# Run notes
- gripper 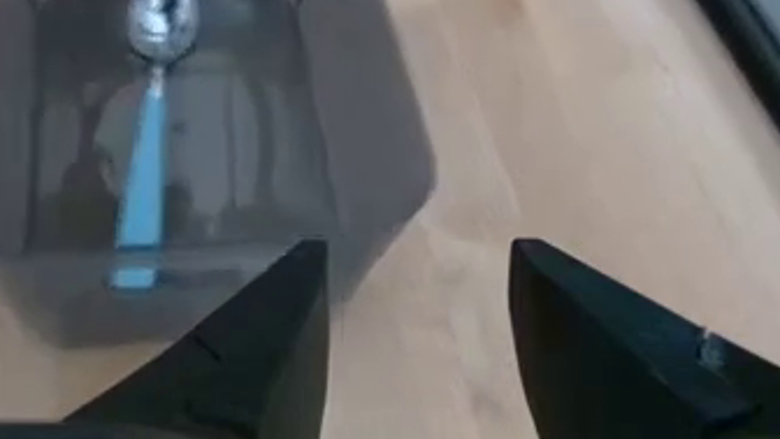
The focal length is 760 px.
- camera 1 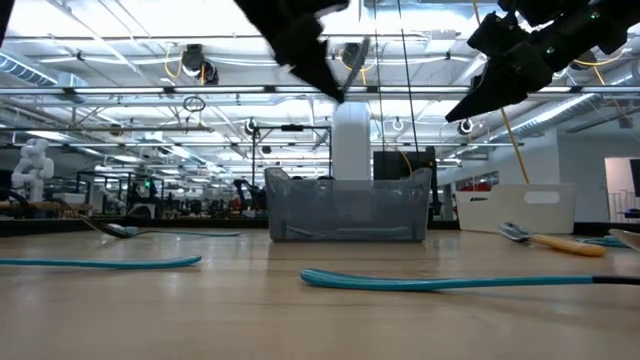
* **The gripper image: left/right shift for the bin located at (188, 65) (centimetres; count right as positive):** -8.2
